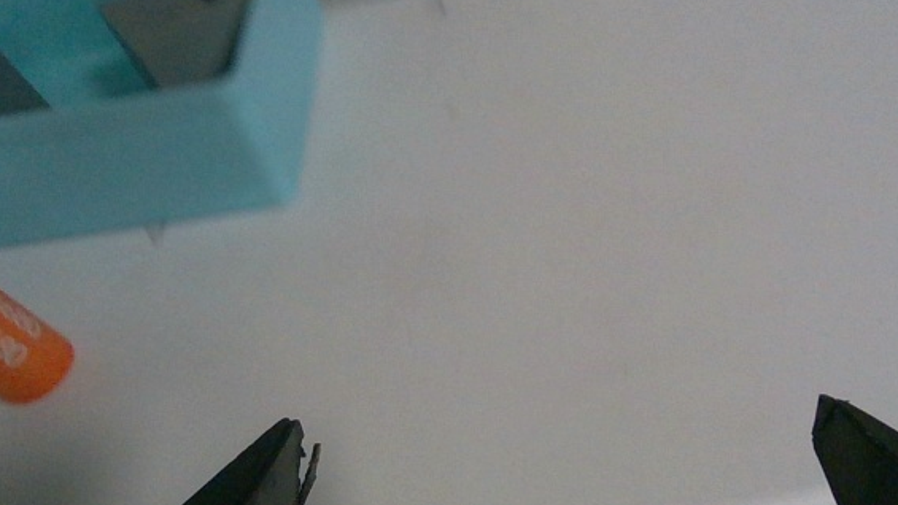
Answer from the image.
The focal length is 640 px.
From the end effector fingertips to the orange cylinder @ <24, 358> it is 35 centimetres.
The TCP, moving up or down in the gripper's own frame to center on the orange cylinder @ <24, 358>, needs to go 14 centimetres down.
